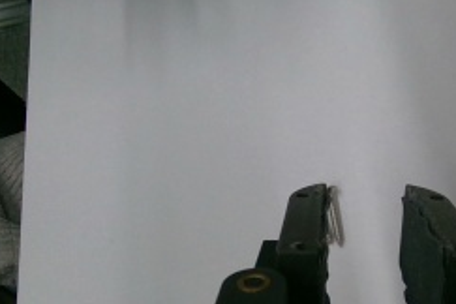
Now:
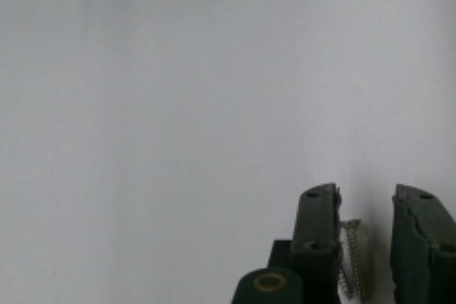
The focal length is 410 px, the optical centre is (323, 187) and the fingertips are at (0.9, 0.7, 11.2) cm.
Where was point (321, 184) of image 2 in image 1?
[312, 185]
